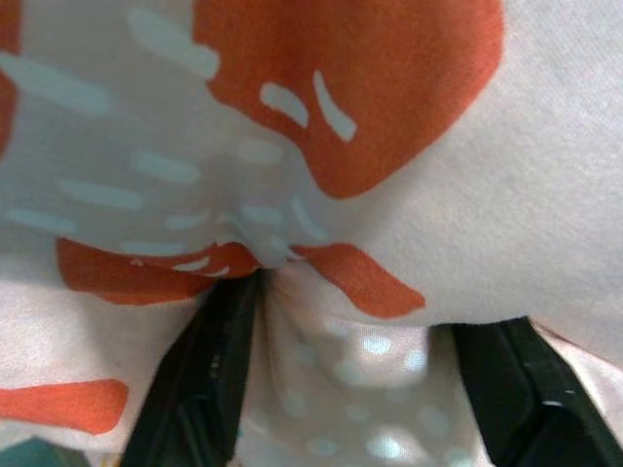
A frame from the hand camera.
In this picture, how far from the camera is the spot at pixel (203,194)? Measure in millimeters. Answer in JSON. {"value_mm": 62}
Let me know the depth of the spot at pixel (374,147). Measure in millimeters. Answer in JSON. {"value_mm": 51}
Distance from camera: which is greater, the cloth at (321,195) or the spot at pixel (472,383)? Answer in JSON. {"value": "spot at pixel (472,383)"}
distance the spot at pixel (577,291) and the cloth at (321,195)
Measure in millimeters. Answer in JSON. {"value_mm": 43}
